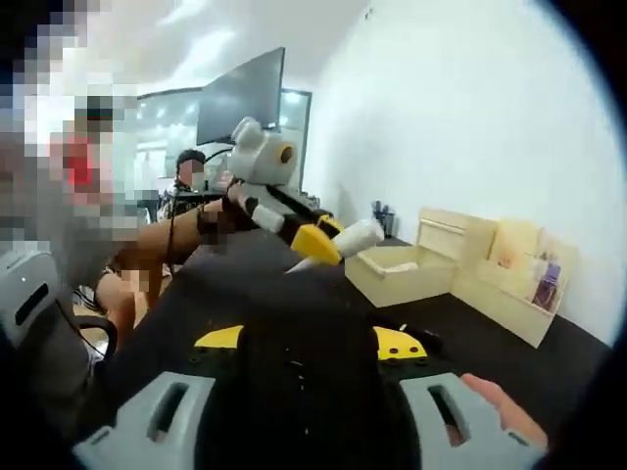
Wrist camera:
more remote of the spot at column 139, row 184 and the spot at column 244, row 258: the spot at column 139, row 184
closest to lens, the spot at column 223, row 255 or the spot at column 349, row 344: the spot at column 349, row 344
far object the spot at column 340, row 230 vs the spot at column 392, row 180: the spot at column 392, row 180
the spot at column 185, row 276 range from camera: 29 cm
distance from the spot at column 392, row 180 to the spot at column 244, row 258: 71 cm
